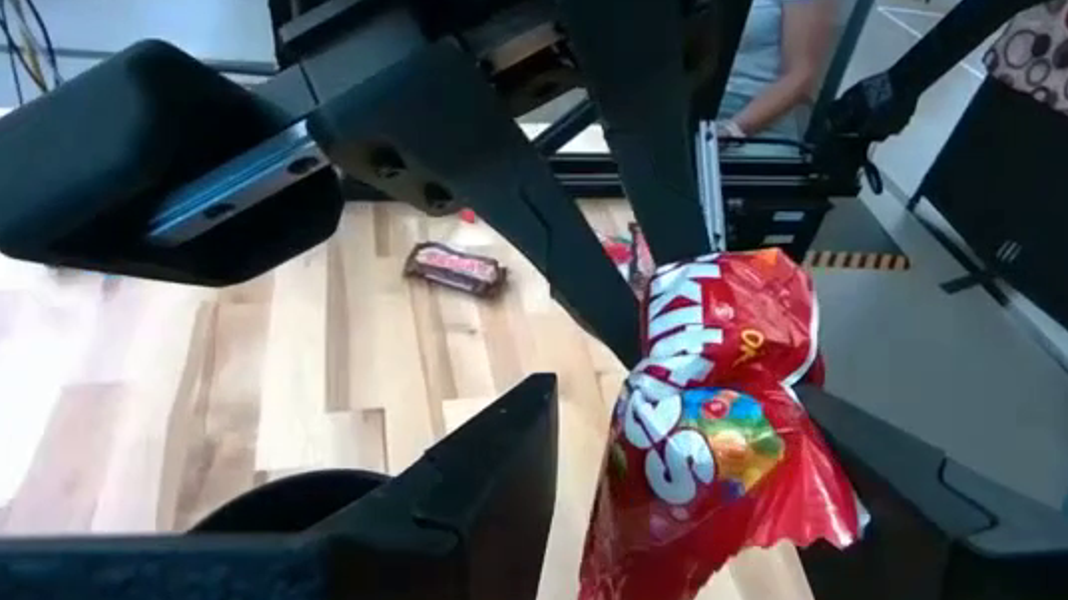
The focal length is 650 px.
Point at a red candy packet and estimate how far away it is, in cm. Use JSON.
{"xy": [724, 481], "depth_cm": 8.5}
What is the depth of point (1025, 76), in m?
2.259
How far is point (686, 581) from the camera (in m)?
0.088
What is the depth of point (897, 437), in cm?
8.0
